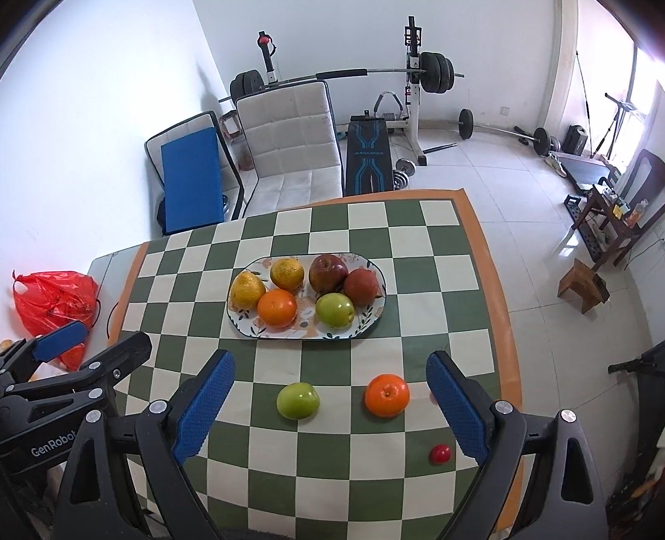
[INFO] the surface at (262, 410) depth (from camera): 35.4 cm
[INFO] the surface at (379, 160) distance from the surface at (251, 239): 126.0 cm
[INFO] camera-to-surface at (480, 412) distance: 6.4 cm
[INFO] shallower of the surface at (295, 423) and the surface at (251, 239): The surface at (295, 423)
